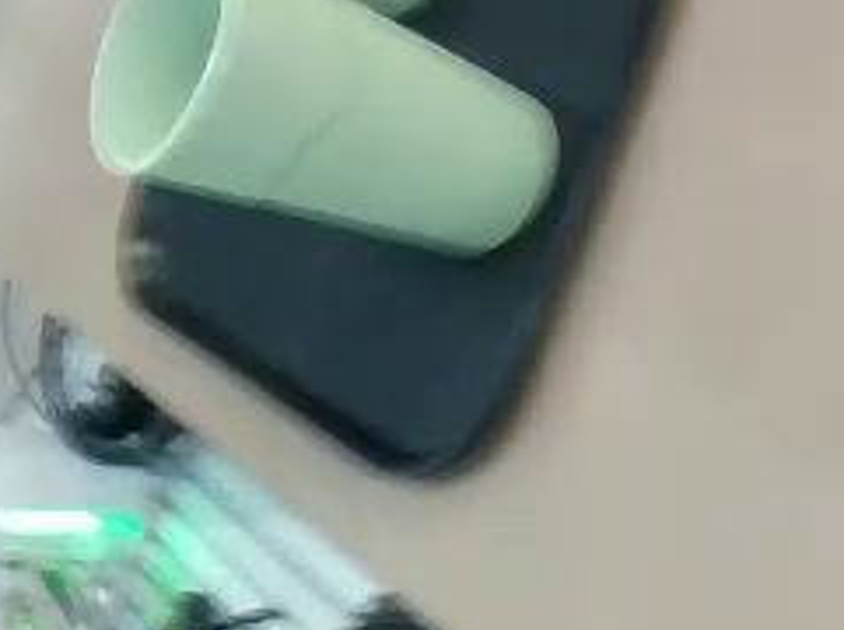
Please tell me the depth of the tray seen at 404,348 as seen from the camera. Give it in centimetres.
53.3 centimetres
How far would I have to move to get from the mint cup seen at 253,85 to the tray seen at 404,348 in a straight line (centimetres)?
17.3 centimetres
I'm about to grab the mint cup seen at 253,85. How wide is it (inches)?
3.0 inches
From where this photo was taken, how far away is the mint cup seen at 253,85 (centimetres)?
38.5 centimetres
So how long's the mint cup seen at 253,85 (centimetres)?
17.4 centimetres
